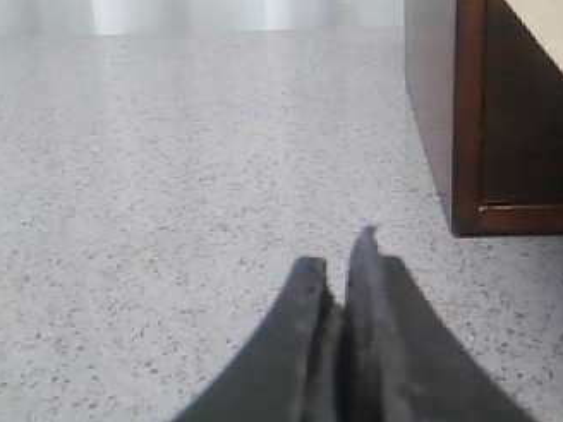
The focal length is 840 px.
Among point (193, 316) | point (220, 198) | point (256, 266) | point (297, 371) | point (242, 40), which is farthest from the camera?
point (242, 40)

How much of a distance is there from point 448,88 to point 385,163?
0.10m

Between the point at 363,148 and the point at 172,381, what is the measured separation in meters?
0.23

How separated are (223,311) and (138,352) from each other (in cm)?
3.7

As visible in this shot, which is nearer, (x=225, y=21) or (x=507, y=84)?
(x=507, y=84)

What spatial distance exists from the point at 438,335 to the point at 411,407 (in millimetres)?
18

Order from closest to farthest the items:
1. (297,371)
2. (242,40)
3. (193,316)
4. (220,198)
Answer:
(297,371) < (193,316) < (220,198) < (242,40)

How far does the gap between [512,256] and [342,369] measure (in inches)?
10.35

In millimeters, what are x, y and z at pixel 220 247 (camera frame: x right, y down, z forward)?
(-27, 16, 380)

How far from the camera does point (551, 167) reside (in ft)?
1.17

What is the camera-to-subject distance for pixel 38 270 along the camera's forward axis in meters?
0.37

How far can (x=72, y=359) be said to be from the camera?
31.0 cm

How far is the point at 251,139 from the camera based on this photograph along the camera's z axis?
1.677ft

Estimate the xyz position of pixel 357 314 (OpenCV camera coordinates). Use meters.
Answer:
(0.010, 0.013, 0.108)

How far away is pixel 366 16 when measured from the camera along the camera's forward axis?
77.3 cm

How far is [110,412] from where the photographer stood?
11.10 inches

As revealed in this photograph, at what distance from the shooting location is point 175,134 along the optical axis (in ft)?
1.73

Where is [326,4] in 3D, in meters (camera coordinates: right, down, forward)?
(0.042, -0.192, 0.769)

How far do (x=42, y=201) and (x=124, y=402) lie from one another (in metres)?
0.18

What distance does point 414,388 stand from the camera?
0.253ft

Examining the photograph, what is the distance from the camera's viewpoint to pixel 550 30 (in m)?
0.22

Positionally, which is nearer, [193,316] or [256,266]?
[193,316]
